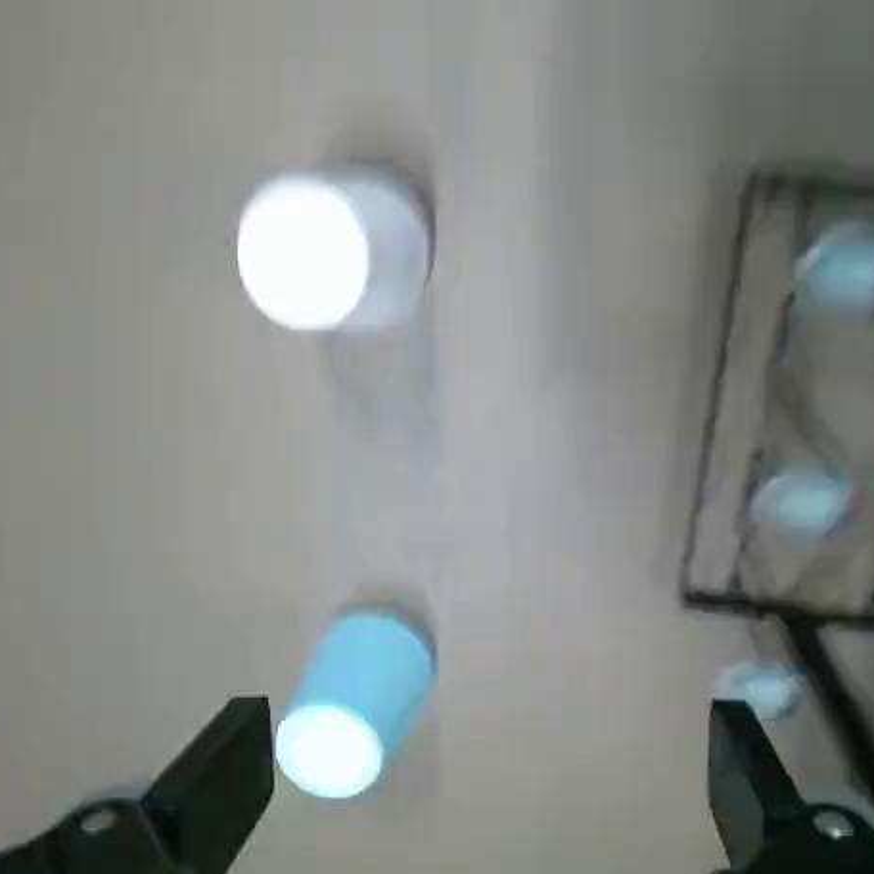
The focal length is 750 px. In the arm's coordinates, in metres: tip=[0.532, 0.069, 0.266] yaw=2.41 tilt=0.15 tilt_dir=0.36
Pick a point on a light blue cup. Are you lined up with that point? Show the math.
Light blue cup: pixel (367, 679)
Spot straight below the gripper: (560, 441)
Offset right in the image ~ -0.103 m
Offset up in the image ~ -0.125 m
Image right, in the arm's axes = (cos(yaw), sin(yaw)) = (cos(2.41), sin(2.41)) = (-0.744, 0.668)
Image up, in the arm's axes = (-sin(yaw), cos(yaw)) = (-0.668, -0.744)
Move = offset right * image right + offset up * image up = -0.103 * (-0.744, 0.668) + (-0.125) * (-0.668, -0.744) = (0.160, 0.024) m
Target = tip + move = (0.532, 0.069) + (0.160, 0.024) = (0.692, 0.093) m
Length of the move = sqrt(0.160**2 + 0.024**2) = 0.162 m
Lined up (within 0.02 m)? 0.162 >= 0.02, so no
